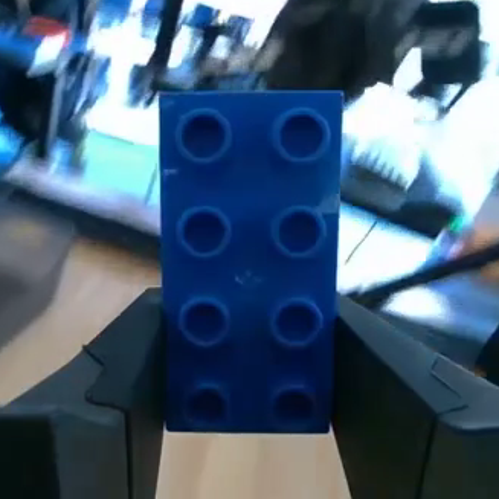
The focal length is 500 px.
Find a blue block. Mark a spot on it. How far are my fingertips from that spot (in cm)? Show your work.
Where the fingertips would meet: pixel (244, 314), depth ~ 11.0 cm
Blue block: pixel (249, 142), depth ~ 8.7 cm
Ahead = object depth - fingertip depth = 8.7 - 11.0 = -2.3 cm
Right of the fingertips ~ -0.1 cm
Down from the fingertips ~ -3.4 cm
Straight-line distance = sqrt(ahead**2 + right**2 + down**2) = sqrt((-2.3)**2 + (-0.1)**2 + (-3.4)**2) = 4.1 cm
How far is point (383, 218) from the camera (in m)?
1.005
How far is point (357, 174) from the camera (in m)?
1.090
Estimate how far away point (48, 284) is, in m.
0.536
